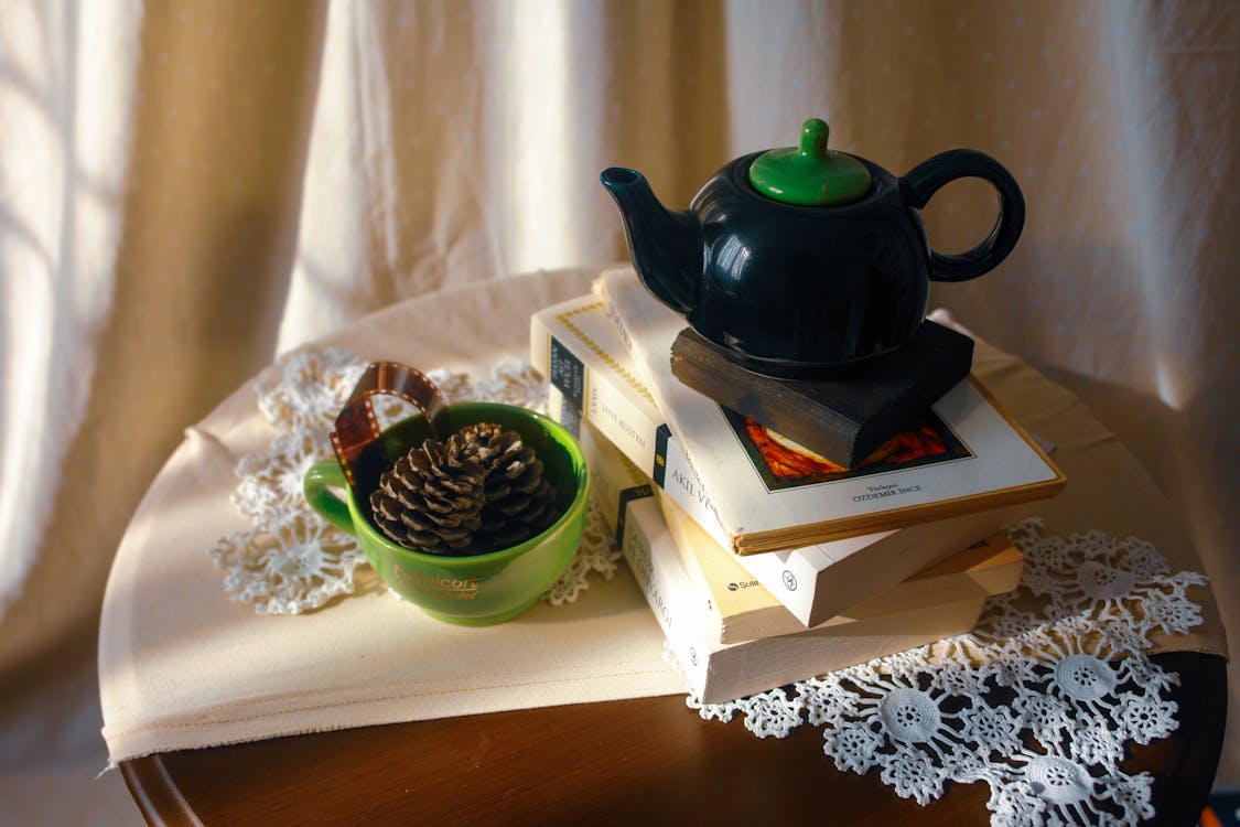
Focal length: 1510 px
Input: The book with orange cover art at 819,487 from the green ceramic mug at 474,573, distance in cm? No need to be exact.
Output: 18 cm
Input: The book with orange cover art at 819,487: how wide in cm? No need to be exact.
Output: 11 cm
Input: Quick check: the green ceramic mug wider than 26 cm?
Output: no
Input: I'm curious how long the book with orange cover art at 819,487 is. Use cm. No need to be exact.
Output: 21 cm
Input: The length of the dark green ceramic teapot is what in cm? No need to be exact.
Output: 19 cm
